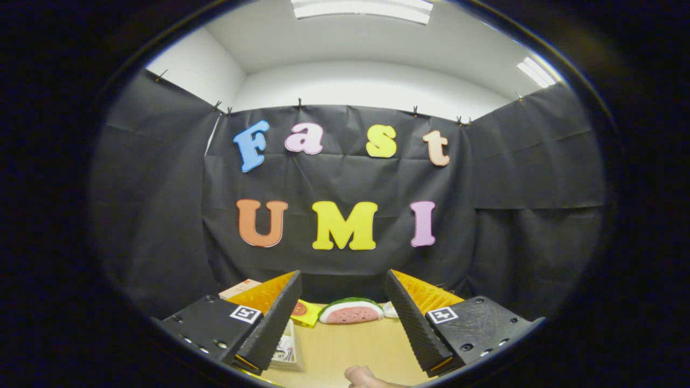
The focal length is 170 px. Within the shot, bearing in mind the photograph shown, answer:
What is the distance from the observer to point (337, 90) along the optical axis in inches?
50.58

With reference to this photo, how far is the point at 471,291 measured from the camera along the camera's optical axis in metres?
0.787

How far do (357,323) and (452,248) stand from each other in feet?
2.535

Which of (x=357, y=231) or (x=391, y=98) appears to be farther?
(x=391, y=98)

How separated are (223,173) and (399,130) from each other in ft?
4.038

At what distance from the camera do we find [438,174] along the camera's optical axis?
1033 mm

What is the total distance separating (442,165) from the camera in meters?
1.046

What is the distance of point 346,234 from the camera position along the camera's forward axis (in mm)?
931

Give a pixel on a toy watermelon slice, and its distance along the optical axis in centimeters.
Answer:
(350,311), 58.7 centimeters

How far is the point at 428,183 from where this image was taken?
1022mm

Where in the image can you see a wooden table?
[350,350]

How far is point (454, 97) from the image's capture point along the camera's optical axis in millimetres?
1301

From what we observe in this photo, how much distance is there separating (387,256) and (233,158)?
47.31 inches

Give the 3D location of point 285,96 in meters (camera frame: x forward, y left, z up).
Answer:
(1.287, 0.603, 1.083)

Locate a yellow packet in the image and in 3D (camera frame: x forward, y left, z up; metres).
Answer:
[305, 313], at (0.597, 0.204, -0.610)

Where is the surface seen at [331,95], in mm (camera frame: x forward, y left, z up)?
(1274, 161, 1031)

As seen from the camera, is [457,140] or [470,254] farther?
[457,140]

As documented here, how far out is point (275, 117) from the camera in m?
0.992

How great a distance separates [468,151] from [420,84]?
100.5 cm

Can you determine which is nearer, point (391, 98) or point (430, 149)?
point (430, 149)
